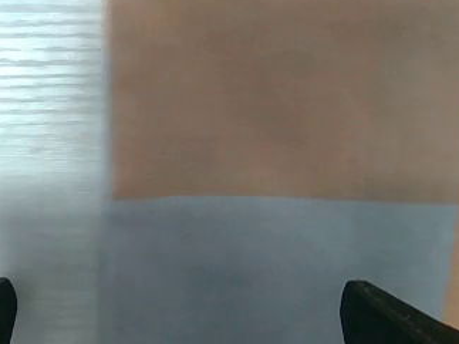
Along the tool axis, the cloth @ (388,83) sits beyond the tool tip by thirty-six millimetres.
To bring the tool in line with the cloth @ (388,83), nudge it right.
